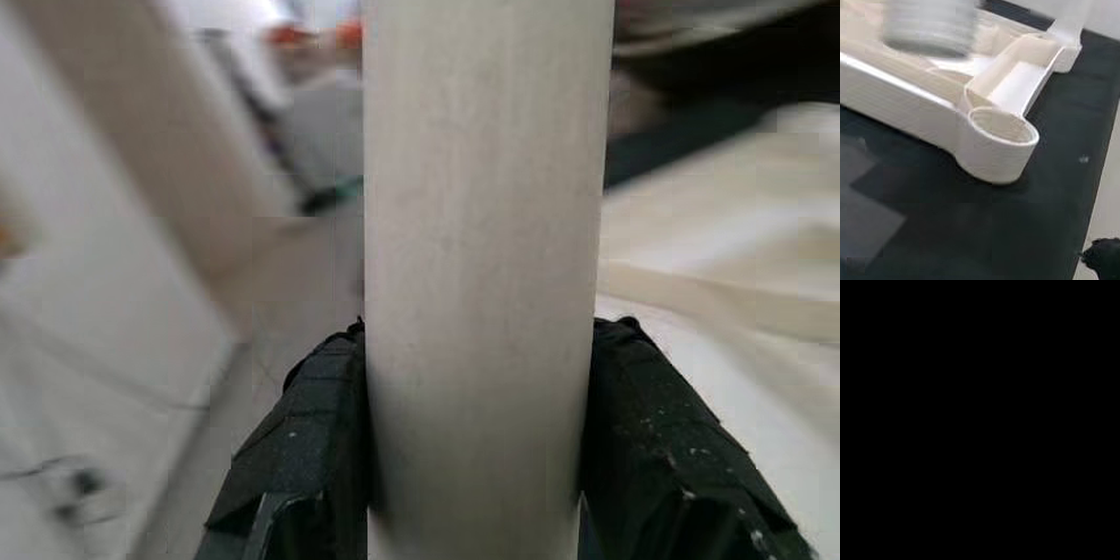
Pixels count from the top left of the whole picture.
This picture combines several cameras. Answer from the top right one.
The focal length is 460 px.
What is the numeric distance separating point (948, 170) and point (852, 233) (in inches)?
4.25

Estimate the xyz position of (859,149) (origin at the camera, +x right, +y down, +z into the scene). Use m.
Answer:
(-0.092, 0.008, 0.348)

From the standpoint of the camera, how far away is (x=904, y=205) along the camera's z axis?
1.011 ft

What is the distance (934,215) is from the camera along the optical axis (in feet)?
1.017

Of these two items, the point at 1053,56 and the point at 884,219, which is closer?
the point at 884,219

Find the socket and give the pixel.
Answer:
(998, 128)

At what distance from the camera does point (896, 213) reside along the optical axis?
0.299m

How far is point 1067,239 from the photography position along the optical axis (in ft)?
1.092

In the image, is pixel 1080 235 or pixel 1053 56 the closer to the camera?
pixel 1080 235

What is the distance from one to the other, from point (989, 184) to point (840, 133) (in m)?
0.124

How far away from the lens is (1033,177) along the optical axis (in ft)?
1.289

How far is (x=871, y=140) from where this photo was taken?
363 mm

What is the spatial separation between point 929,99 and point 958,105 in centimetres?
2.6

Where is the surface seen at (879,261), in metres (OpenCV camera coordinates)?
(-0.059, 0.072, 0.262)

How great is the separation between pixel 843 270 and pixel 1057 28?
1.786ft

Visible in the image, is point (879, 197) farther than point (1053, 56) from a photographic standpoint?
No

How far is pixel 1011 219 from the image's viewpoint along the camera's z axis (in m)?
0.332

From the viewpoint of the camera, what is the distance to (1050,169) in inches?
16.34
